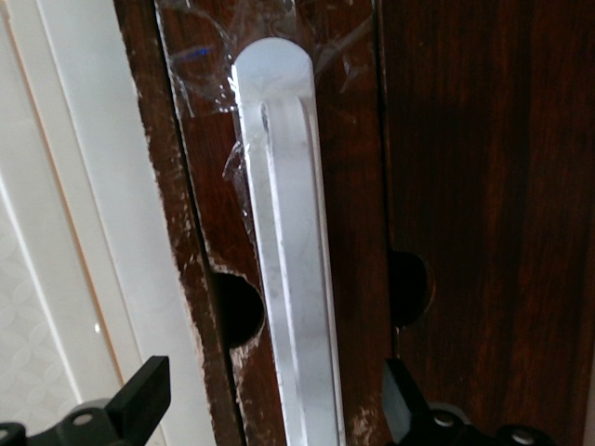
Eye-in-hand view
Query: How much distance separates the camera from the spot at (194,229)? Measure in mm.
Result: 154
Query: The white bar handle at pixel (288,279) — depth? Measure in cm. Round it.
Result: 15
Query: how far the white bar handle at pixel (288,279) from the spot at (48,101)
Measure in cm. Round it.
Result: 12
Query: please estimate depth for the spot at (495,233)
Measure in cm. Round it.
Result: 17
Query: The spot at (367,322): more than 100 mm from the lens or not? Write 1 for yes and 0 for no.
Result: 1
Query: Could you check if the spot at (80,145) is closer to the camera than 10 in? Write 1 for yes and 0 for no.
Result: 1
